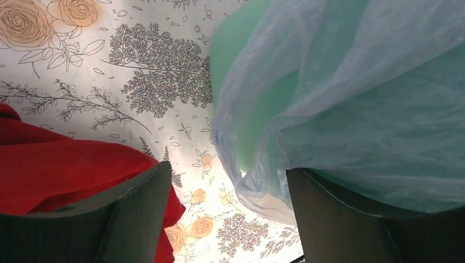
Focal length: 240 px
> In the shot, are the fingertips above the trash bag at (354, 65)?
No.
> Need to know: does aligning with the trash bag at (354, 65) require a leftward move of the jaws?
No.
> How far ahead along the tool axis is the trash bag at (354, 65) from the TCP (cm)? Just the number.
1.1
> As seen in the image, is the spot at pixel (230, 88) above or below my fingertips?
Above.
